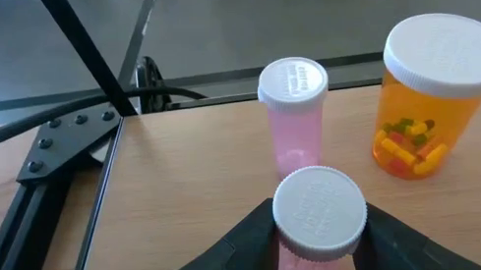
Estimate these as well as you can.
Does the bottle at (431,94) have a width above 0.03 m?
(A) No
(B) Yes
(B)
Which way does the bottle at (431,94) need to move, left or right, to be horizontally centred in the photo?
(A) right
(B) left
(B)
